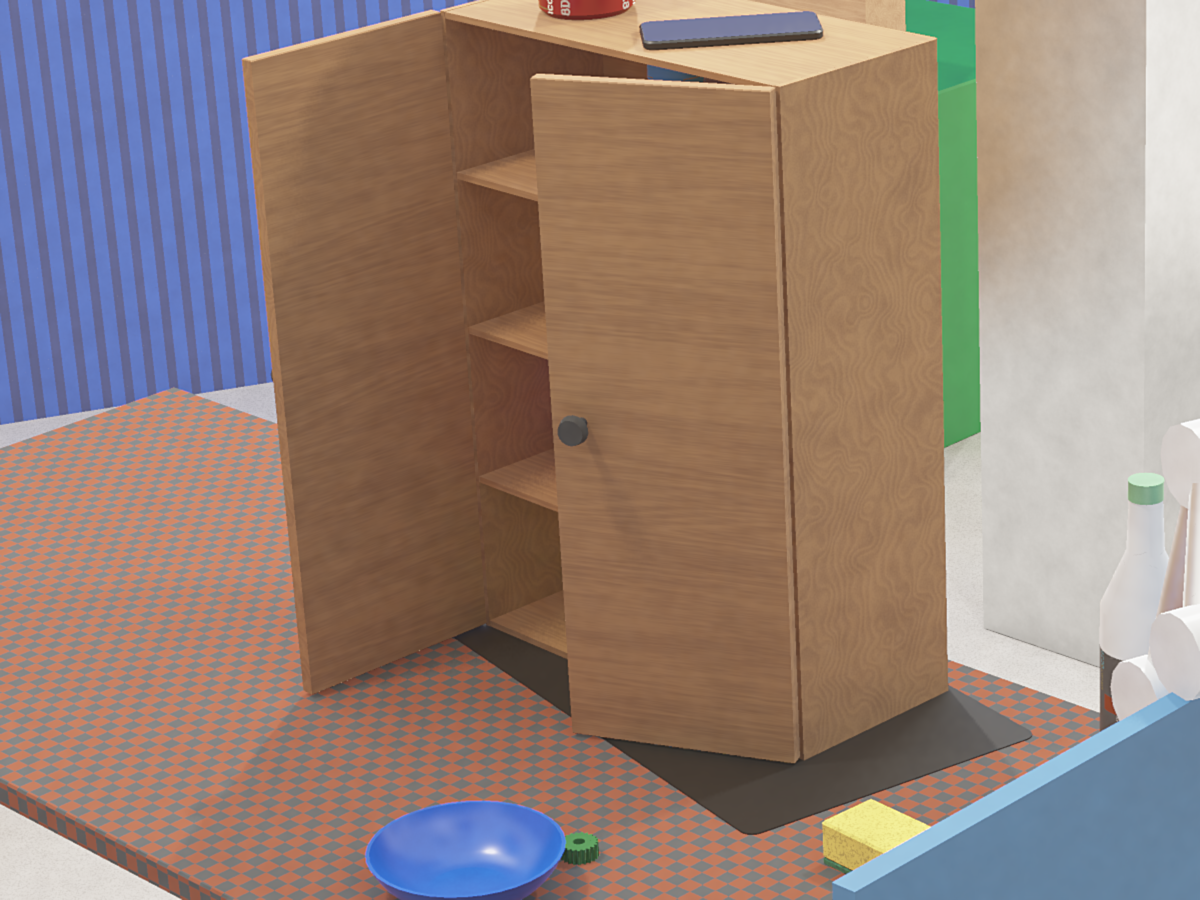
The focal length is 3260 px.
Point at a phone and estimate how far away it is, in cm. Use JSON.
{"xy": [730, 30], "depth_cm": 285.3}
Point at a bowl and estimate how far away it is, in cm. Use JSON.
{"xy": [466, 852], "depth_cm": 278.6}
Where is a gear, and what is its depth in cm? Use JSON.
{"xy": [580, 848], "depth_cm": 277.1}
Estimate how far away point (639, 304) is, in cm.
281.1
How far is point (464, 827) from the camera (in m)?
2.796
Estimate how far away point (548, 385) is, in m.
3.212
